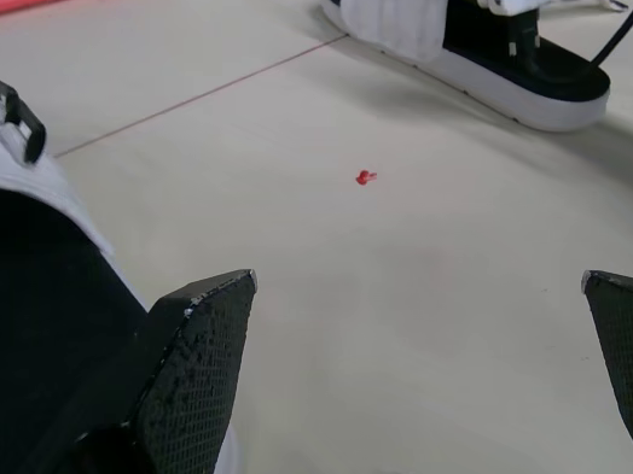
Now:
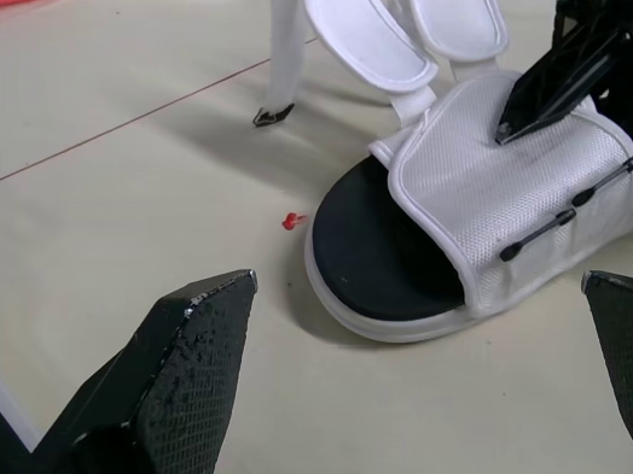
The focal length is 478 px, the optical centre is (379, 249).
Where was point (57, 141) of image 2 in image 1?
[160, 101]
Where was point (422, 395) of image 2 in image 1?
[480, 326]
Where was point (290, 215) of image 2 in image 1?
[363, 172]
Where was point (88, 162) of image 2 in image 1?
[187, 119]
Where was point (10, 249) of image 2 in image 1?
[126, 186]
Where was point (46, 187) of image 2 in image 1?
[153, 138]
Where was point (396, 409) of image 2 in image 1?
[457, 336]
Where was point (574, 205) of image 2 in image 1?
moved
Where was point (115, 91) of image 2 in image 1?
[207, 60]
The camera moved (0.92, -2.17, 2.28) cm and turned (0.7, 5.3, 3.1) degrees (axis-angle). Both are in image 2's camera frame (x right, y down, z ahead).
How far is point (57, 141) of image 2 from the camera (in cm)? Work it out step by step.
Match in image 1: (160, 101)
Lens distortion: small
Corrected for the turn = (160, 101) rotated by (-0.7, -5.3, -3.1) degrees = (97, 114)
Parallax in x = 97 − 57 = 40 px
Pixels from centre = 97 − 379 = -282 px
Depth = (focal length × move right − pixels from centre × move ahead) ÷ parallax = (478 × 0.92 − (-282) × 2.28) ÷ 40 = (439.76 − (-642.96)) ÷ 40 = 1082.72 ÷ 40 = 27.1 cm
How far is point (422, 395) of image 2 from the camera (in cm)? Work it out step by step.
Match in image 1: (480, 326)
Lens distortion: small
Corrected for the turn = (480, 326) rotated by (-0.7, -5.3, -3.1) degrees = (439, 326)
Parallax in y = 326 − 395 = -69 px
Pixels from centre = 326 − 249 = 77 px
Depth = (focal length × move down − pixels from centre × move ahead) ÷ parallax = (478 × (-2.17) − 77 × 2.28) ÷ (-69) = (-1037.26 − 175.56) ÷ (-69) = -1212.82 ÷ (-69) = 17.6 cm
